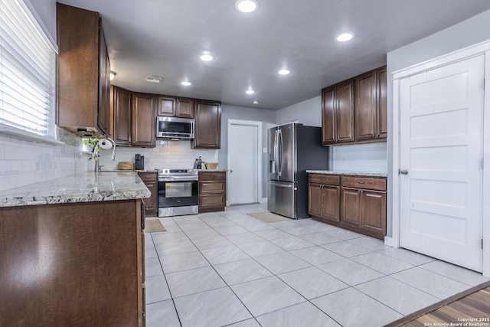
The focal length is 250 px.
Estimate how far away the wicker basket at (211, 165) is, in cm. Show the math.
Edge pixels: (202, 164), (218, 164)
Actual size ≈ 34.7 cm
Size in pixels = 218 - 202 = 16 px
Depth = focal length · actual size / size in pixels = 250 · 34.7 / 16 = 542.2 cm
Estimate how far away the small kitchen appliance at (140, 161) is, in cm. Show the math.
Edge pixels: (139, 153), (139, 170)
Actual size ≈ 32.3 cm
Size in pixels = 170 - 153 = 17 px
Depth = focal length · actual size / size in pixels = 250 · 32.3 / 17 = 475.0 cm
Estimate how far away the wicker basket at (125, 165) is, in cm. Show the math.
Edge pixels: (117, 165), (134, 166)
Actual size ≈ 31.5 cm
Size in pixels = √((134 - 117)² + (166 - 165)²) = 17 px
Depth = focal length · actual size / size in pixels = 250 · 31.5 / 17 = 463.2 cm
